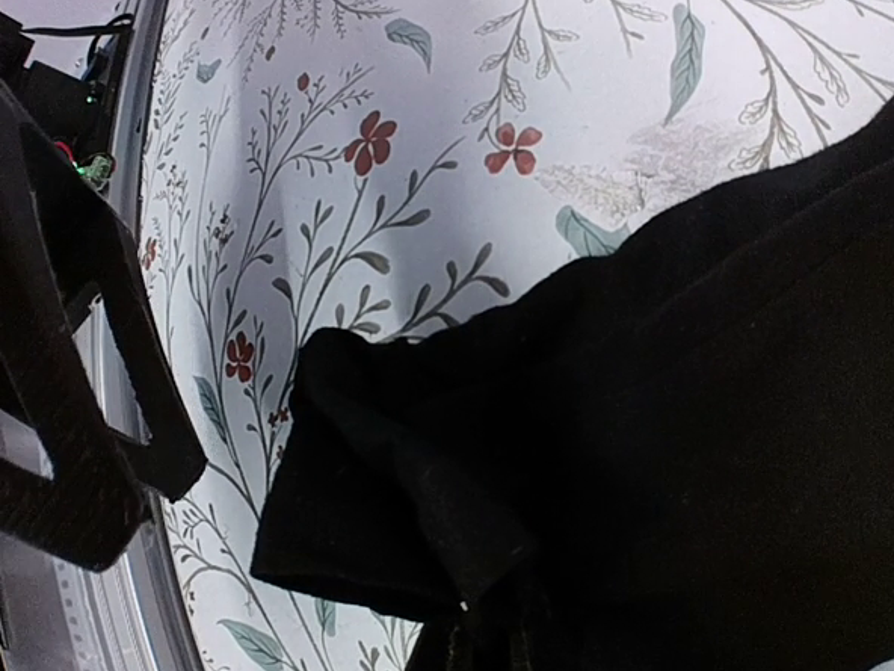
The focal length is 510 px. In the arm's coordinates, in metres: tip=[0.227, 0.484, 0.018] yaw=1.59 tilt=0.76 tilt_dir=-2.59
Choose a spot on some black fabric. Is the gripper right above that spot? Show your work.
Black fabric: at (669, 478)
Spot straight below the gripper: (509, 584)
Gap right in the picture ≈ 0.034 m
Gap up in the picture ≈ 0.023 m
Picture right, in the arm's axes = (cos(yaw), sin(yaw)) = (cos(1.59), sin(1.59)) = (-0.019, 1.000)
Picture up, in the arm's axes = (-sin(yaw), cos(yaw)) = (-1.000, -0.019)
Move = gap right × picture right + gap up × picture up = 0.034 × (-0.019, 1.000) + 0.023 × (-1.000, -0.019) = (-0.024, 0.034) m
New position = tip + move = (0.227, 0.484) + (-0.024, 0.034) = (0.203, 0.518) m
Length of the move = √((-0.024)² + 0.034²) = 0.042 m
Lined up (within 0.02 m)? 0.042 ≥ 0.02, so no
